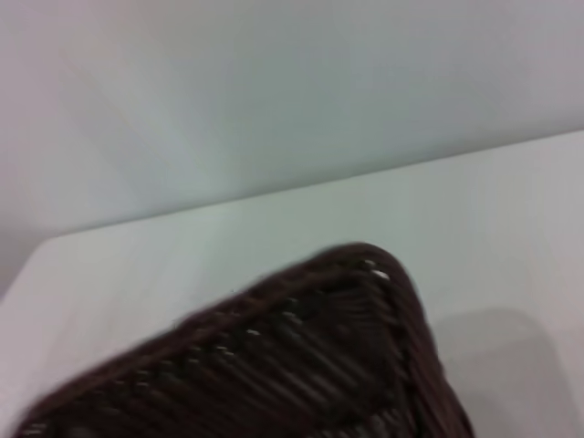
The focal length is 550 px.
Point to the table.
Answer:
[211,237]

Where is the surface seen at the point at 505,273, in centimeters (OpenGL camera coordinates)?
(14.0, -3.6, -37.4)

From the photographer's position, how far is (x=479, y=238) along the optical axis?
0.404m

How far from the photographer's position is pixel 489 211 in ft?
1.365

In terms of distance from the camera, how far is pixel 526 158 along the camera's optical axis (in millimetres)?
431

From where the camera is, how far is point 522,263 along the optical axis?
1.221 feet

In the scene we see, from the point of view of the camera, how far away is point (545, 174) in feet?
1.350

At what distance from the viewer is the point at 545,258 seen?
1.199 feet

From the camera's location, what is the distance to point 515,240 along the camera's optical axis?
1.271ft

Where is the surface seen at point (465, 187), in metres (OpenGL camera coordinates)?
(0.134, 0.026, -0.445)

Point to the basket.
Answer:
[310, 357]

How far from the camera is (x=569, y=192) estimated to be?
0.389 meters
